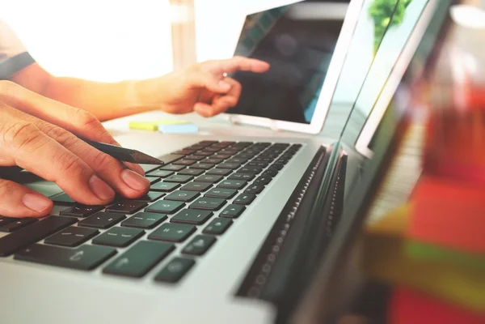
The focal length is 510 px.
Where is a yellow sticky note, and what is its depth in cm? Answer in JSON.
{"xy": [153, 124], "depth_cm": 56.0}
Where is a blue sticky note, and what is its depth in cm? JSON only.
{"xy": [179, 128], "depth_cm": 55.2}
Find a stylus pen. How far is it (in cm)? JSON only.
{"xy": [124, 153], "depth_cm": 31.2}
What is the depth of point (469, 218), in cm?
22.0
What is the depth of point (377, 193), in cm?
23.1
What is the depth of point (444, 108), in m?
0.228
